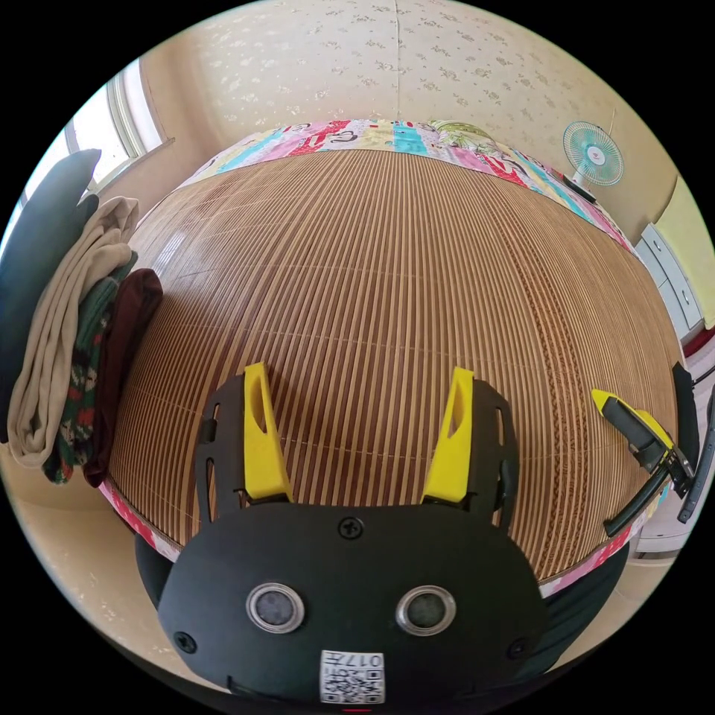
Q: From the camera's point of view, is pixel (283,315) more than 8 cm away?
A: yes
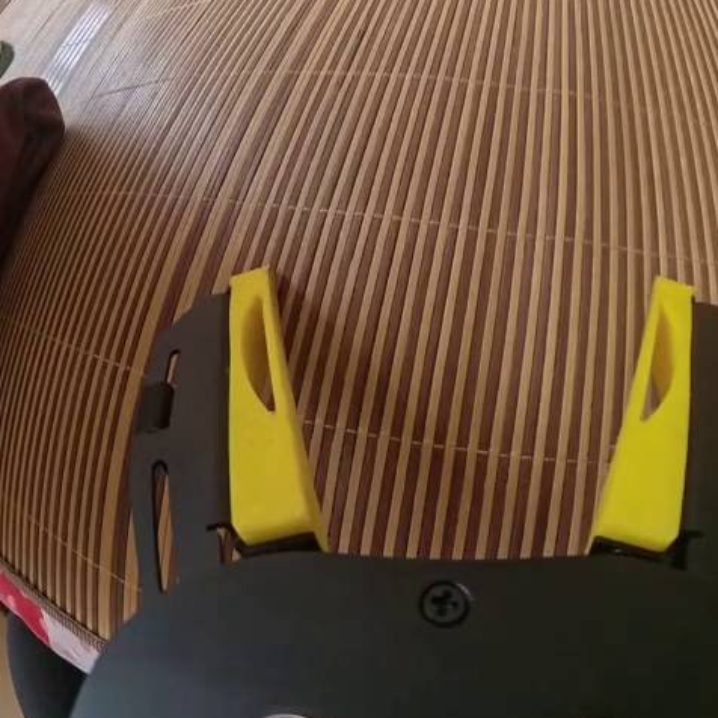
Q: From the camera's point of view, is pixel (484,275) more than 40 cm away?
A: no
